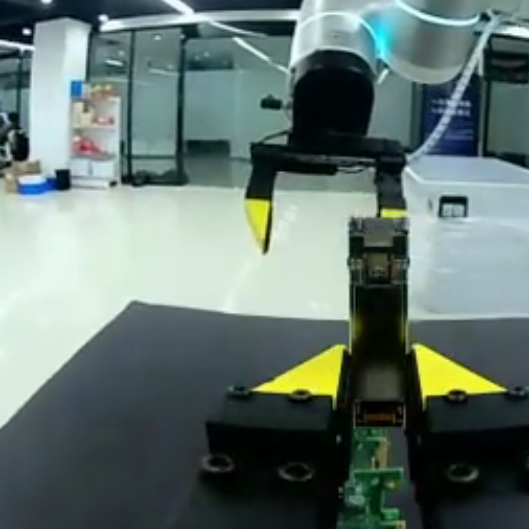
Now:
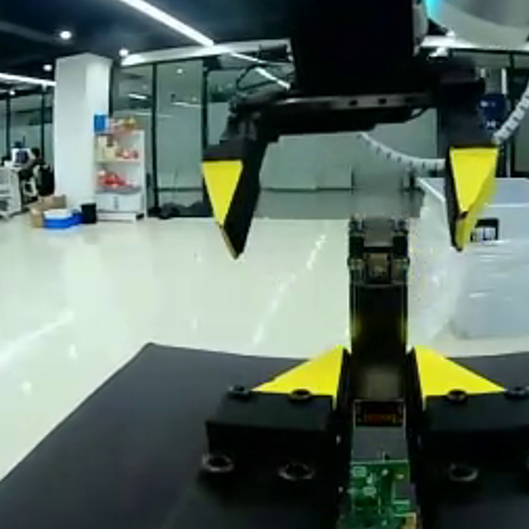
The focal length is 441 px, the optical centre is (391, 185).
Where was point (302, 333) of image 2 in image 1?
[274, 300]
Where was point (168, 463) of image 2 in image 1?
[158, 411]
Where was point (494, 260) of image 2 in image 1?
[462, 237]
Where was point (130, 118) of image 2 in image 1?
[107, 84]
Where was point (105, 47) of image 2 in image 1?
[85, 12]
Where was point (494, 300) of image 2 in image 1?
[461, 276]
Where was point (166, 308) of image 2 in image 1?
[138, 275]
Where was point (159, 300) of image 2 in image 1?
[132, 267]
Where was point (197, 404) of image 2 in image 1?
[183, 358]
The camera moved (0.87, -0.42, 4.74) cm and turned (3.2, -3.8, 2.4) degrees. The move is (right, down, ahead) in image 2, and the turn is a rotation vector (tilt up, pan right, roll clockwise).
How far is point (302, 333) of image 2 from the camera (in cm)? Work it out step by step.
Same point in image 1: (274, 300)
Lens distortion: too large to triangulate
Estimated depth ≈ 240.9 cm
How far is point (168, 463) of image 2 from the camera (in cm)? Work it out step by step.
Same point in image 1: (158, 411)
Lens distortion: too large to triangulate
Estimated depth ≈ 33.5 cm
